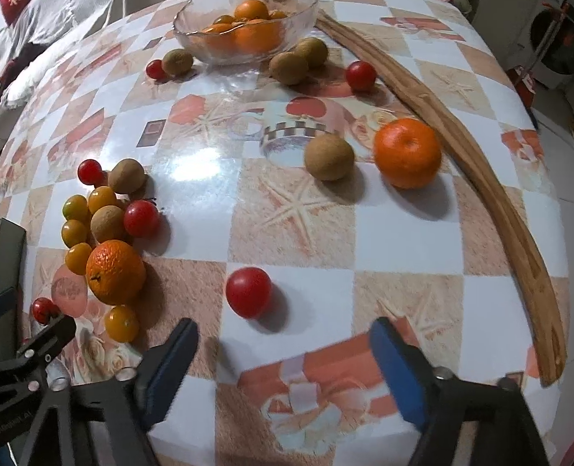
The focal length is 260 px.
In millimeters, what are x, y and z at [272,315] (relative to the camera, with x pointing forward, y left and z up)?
(123, 7, -41)

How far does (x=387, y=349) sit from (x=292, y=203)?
3.48 inches

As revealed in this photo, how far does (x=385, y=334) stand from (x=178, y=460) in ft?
0.472

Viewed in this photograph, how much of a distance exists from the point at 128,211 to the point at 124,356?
0.088 meters

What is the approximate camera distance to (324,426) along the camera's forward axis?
103mm

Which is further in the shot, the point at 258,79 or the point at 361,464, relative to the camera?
the point at 258,79

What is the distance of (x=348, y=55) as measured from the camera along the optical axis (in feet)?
0.577

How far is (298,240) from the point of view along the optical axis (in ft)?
0.438

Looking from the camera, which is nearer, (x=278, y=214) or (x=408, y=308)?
(x=408, y=308)

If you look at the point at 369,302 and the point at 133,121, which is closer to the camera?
the point at 369,302

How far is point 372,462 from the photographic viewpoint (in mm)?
93

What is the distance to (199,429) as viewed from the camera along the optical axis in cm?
10.6

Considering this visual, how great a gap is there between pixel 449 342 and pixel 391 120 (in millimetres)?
142

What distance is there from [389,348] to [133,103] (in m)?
0.261

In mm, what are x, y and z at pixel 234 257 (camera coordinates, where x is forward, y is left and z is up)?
(134, 28, -13)

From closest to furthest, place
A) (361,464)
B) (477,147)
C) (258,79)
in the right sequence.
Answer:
1. (361,464)
2. (477,147)
3. (258,79)

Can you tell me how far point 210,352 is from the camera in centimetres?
12.0

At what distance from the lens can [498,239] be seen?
0.400 ft

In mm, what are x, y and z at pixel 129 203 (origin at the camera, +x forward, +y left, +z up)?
(151, 106, 22)

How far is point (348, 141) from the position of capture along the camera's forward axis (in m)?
0.149

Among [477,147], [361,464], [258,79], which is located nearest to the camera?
[361,464]

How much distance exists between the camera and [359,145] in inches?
5.80

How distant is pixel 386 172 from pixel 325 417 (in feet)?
0.429
